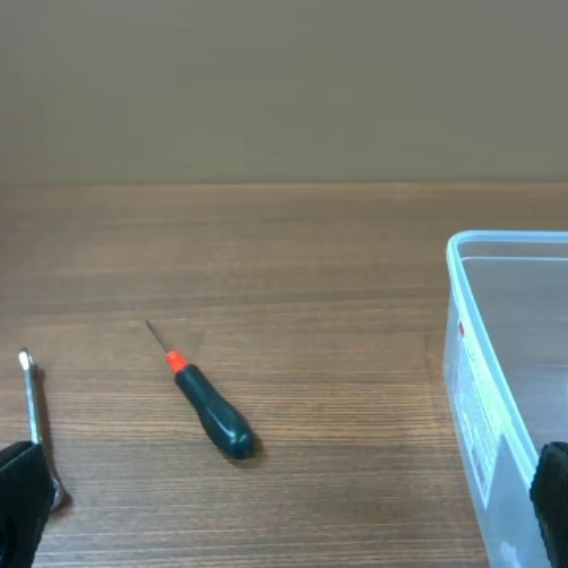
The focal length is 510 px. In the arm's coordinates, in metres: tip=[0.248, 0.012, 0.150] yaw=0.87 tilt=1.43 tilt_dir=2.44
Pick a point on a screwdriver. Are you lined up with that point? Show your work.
Screwdriver: at (226, 426)
Spot straight below the gripper: below the image
Error right in the image ≈ -0.041 m
Error up in the image ≈ 0.137 m
Image right, in the arm's axes = (cos(yaw), sin(yaw)) = (cos(0.87), sin(0.87)) = (0.645, 0.764)
Image up, in the arm's axes = (-sin(yaw), cos(yaw)) = (-0.764, 0.645)
Move = error right × image right + error up × image up = -0.041 × (0.645, 0.764) + 0.137 × (-0.764, 0.645) = (-0.131, 0.057) m
Goal = tip + move = (0.248, 0.012) + (-0.131, 0.057) = (0.117, 0.069) m
Length of the move = √((-0.131)² + 0.057²) = 0.143 m
Lined up (within 0.02 m)? 0.143 ≥ 0.02, so no
